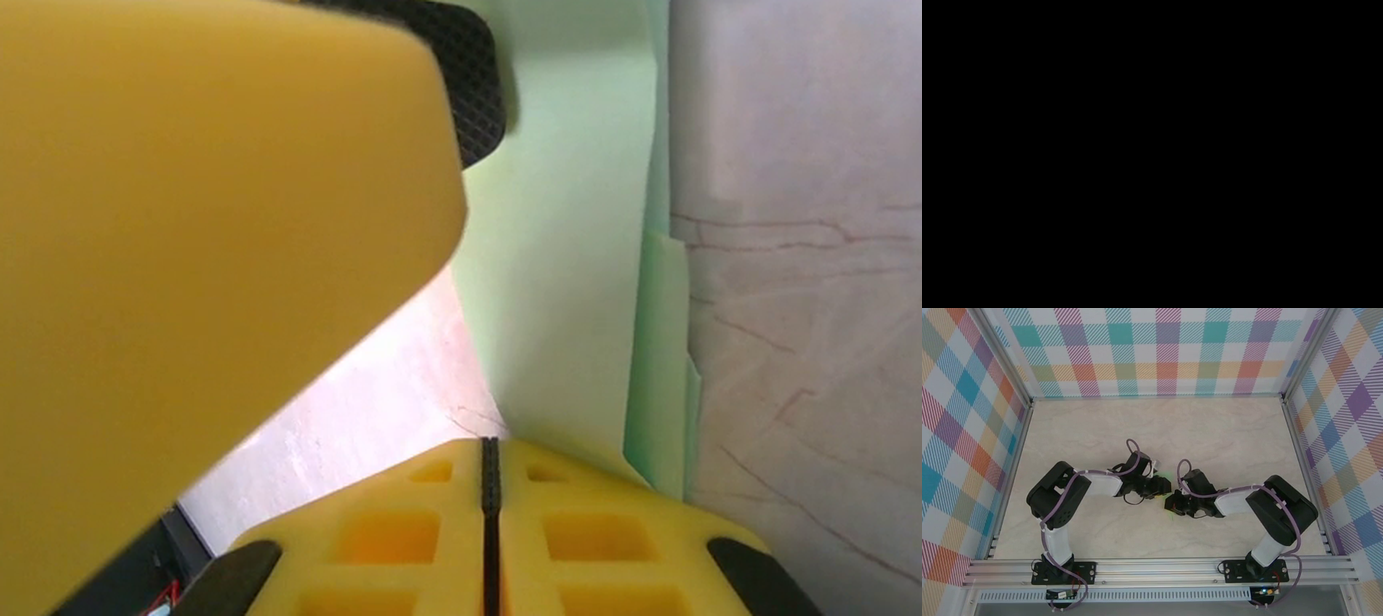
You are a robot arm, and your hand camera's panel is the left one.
<question>How much lateral travel brings the tool tip in line with the paper at (x=570, y=169)?</question>
<answer>Right by 0.8cm.</answer>
<question>the depth at the paper at (x=570, y=169)?</question>
<answer>6.8cm.</answer>
